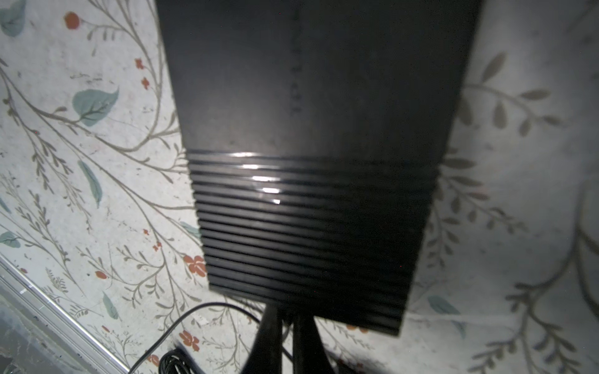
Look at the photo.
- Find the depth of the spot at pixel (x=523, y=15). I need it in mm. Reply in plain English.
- In camera coordinates, the spot at pixel (x=523, y=15) has a depth of 51mm.
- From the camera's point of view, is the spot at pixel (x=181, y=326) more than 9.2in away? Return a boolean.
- false
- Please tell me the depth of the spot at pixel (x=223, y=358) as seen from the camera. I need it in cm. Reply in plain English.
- From where the picture was taken, the spot at pixel (x=223, y=358) is about 14.8cm away.
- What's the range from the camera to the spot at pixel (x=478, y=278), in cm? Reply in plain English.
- The spot at pixel (x=478, y=278) has a depth from the camera of 7.8cm.
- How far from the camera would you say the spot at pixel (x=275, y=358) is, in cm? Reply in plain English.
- The spot at pixel (x=275, y=358) has a depth from the camera of 6.1cm.
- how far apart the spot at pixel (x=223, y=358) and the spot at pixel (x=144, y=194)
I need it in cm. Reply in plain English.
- Measured in 3D, the distance from the spot at pixel (x=223, y=358) to the spot at pixel (x=144, y=194) is 12.1cm.
